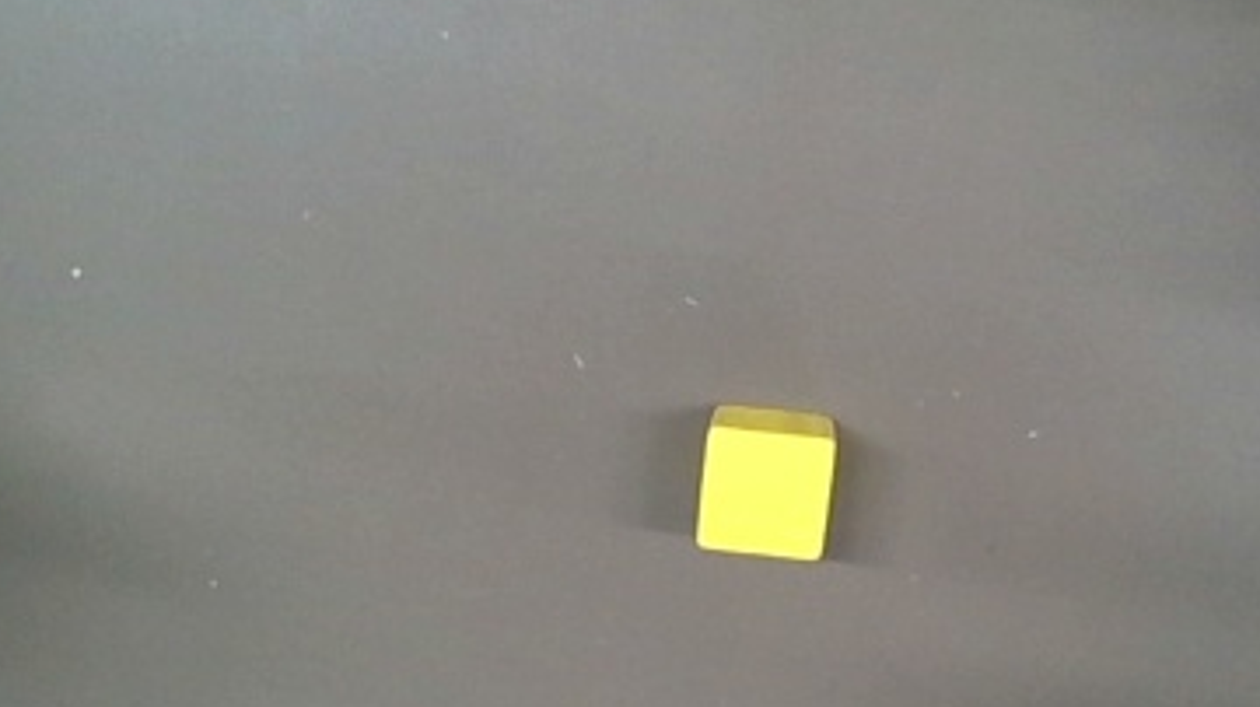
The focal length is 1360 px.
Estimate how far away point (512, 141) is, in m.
0.555
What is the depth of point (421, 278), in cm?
56.8
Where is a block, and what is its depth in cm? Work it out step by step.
Location: (764, 484)
Endpoints: (760, 554), (776, 408)
Size in pixels = √((776 - 760)² + (554 - 408)²) = 147 px
Physical size ≈ 5.9 cm
Distance = focal length · physical size / size in pixels = 1360 · 5.9 / 147 = 54.6 cm
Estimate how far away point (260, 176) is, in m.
0.564
